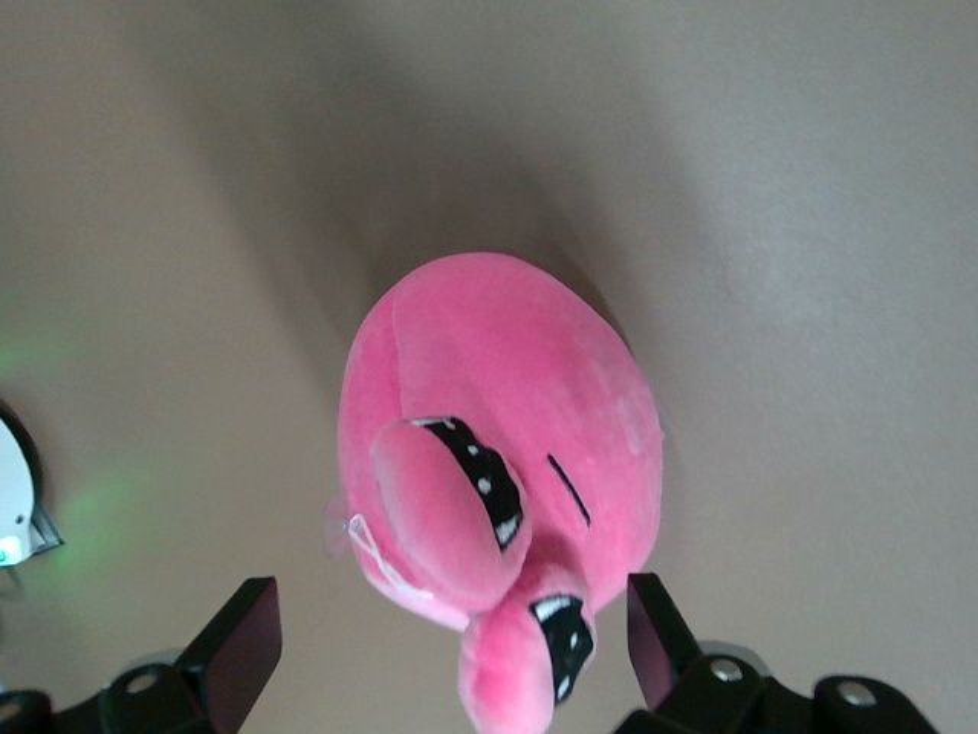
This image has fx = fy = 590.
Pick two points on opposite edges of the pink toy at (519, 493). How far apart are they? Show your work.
Actual span ≈ 14.1 cm
Edge pixels: (346, 493), (659, 493)
Span in pixels = 659 - 346 = 313 px
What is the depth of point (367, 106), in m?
0.329
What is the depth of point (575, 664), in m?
0.202
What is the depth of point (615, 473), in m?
0.239
